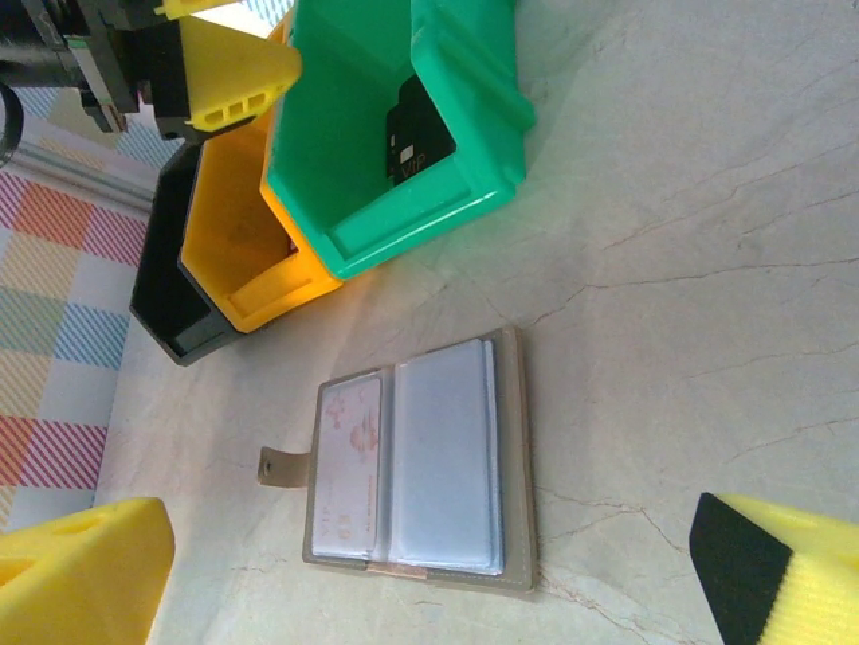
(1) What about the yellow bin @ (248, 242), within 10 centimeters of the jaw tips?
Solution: no
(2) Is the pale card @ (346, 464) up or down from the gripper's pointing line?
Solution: For pointing at the pale card @ (346, 464), the required vertical shift in the gripper frame is down.
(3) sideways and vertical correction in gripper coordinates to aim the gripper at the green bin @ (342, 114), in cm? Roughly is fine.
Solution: To line the gripper up with the green bin @ (342, 114) in its own frame, it should move 5 centimeters left and 5 centimeters up.
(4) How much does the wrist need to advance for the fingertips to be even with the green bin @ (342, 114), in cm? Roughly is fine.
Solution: 27 centimeters or so.
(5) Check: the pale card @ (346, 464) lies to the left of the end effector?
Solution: yes
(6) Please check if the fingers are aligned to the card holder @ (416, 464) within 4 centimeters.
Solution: no
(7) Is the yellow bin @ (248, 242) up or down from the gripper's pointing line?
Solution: To aim directly at the yellow bin @ (248, 242), the end effector must shift, in its own frame, down.
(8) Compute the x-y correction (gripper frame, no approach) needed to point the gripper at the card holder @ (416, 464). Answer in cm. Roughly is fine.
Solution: It's 1 centimeter to the left and 9 centimeters down in the gripper's frame.
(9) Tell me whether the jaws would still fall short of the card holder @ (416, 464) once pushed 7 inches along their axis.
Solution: no
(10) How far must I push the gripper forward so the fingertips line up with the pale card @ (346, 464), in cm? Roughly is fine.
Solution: 15 centimeters ahead.
